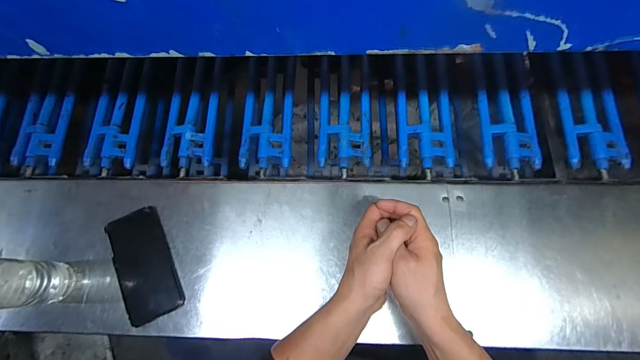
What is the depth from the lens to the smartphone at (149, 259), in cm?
48.4
